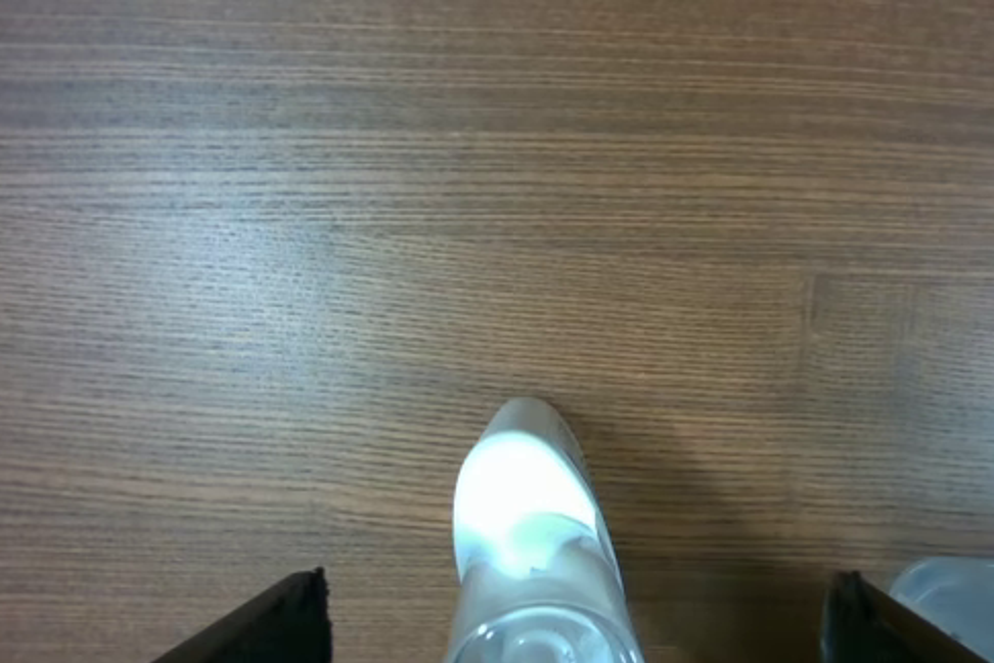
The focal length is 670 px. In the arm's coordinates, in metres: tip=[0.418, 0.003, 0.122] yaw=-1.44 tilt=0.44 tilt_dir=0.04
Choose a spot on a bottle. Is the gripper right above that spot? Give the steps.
Bottle: at (540, 596)
Spot straight below the gripper: (573, 603)
Offset right in the picture ~ -0.005 m
Offset up in the picture ~ 0.002 m
Picture right, in the arm's axes = (cos(yaw), sin(yaw)) = (cos(-1.44), sin(-1.44)) = (0.130, -0.991)
Picture up, in the arm's axes = (-sin(yaw), cos(yaw)) = (0.991, 0.130)
Move = offset right * picture right + offset up * picture up = -0.005 * (0.130, -0.991) + 0.002 * (0.991, 0.130) = (0.001, 0.005) m
New position = tip + move = (0.418, 0.003) + (0.001, 0.005) = (0.419, 0.008) m
Distance to move = sqrt(0.001**2 + 0.005**2) = 0.005 m
Lined up (within 0.02 m)? 0.005 < 0.02, so yes
